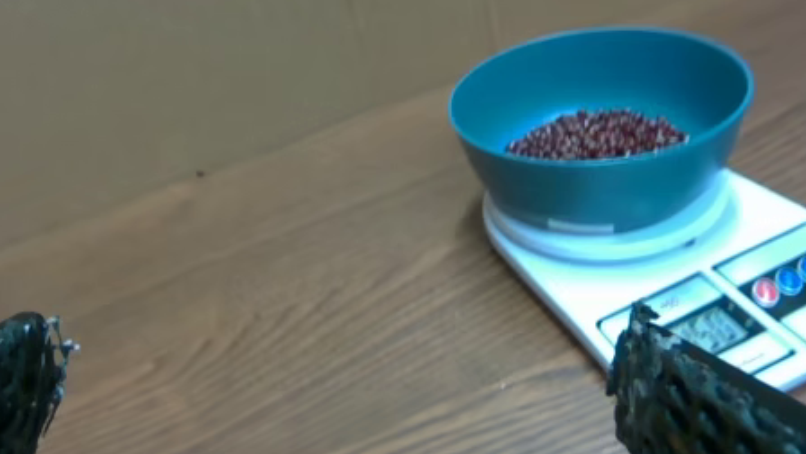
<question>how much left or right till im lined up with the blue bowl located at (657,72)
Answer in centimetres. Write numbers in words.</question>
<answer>right by twenty-one centimetres</answer>
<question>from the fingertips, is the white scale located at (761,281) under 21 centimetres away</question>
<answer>no</answer>
